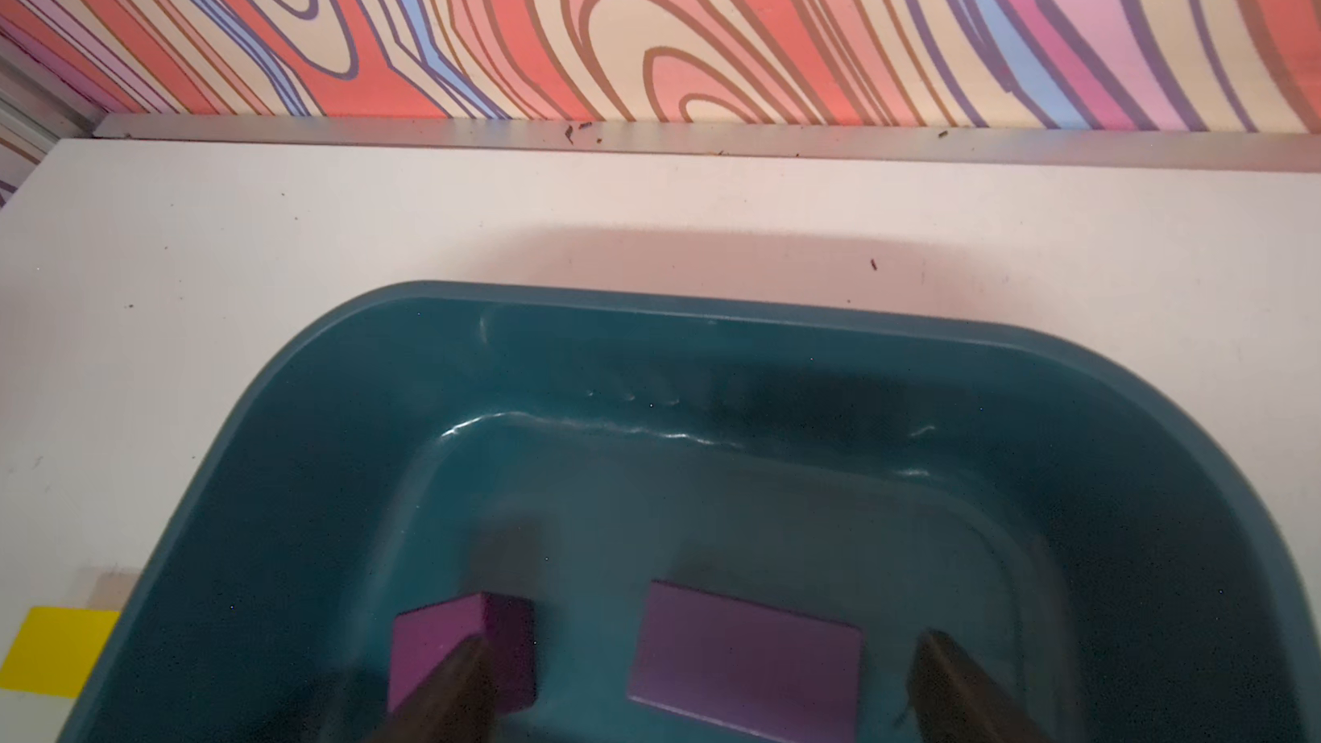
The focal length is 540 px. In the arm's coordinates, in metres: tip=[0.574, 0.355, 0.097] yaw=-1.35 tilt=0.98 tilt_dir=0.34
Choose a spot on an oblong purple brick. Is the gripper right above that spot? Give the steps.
Oblong purple brick: at (744, 669)
Going straight down, the gripper lands at: (741, 671)
Error right in the picture: about 0.001 m
Error up in the picture: about 0.001 m
Picture right, in the arm's axes = (cos(yaw), sin(yaw)) = (cos(-1.35), sin(-1.35)) = (0.219, -0.976)
Picture up, in the arm's axes = (-sin(yaw), cos(yaw)) = (0.976, 0.219)
Move = error right * picture right + error up * picture up = 0.001 * (0.219, -0.976) + 0.001 * (0.976, 0.219) = (0.001, -0.001) m
Goal = tip + move = (0.574, 0.355) + (0.001, -0.001) = (0.575, 0.354) m
Distance to move = sqrt(0.001^2 + (-0.001)^2) = 0.001 m
Lined up (within 0.02 m)? 0.001 < 0.02, so yes
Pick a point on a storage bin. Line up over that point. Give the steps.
Storage bin: at (788, 342)
Going straight down, the gripper lands at: (741, 671)
Error right in the picture: about 0.018 m
Error up in the picture: about 0.069 m
Picture right, in the arm's axes = (cos(yaw), sin(yaw)) = (cos(-1.35), sin(-1.35)) = (0.219, -0.976)
Picture up, in the arm's axes = (-sin(yaw), cos(yaw)) = (0.976, 0.219)
Move = error right * picture right + error up * picture up = 0.018 * (0.219, -0.976) + 0.069 * (0.976, 0.219) = (0.071, -0.002) m
Goal = tip + move = (0.574, 0.355) + (0.071, -0.002) = (0.645, 0.353) m
Distance to move = sqrt(0.071^2 + (-0.002)^2) = 0.071 m
Lined up already (within 0.02 m)? 0.071 >= 0.02, so no
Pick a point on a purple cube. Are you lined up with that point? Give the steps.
Purple cube: at (429, 643)
Going straight down, the gripper lands at: (741, 671)
Error right in the picture: about -0.087 m
Error up in the picture: about 0.006 m
Picture right, in the arm's axes = (cos(yaw), sin(yaw)) = (cos(-1.35), sin(-1.35)) = (0.219, -0.976)
Picture up, in the arm's axes = (-sin(yaw), cos(yaw)) = (0.976, 0.219)
Move = error right * picture right + error up * picture up = -0.087 * (0.219, -0.976) + 0.006 * (0.976, 0.219) = (-0.013, 0.086) m
Goal = tip + move = (0.574, 0.355) + (-0.013, 0.086) = (0.561, 0.441) m
Distance to move = sqrt((-0.013)^2 + 0.086^2) = 0.087 m
Lined up (within 0.02 m)? 0.087 >= 0.02, so no
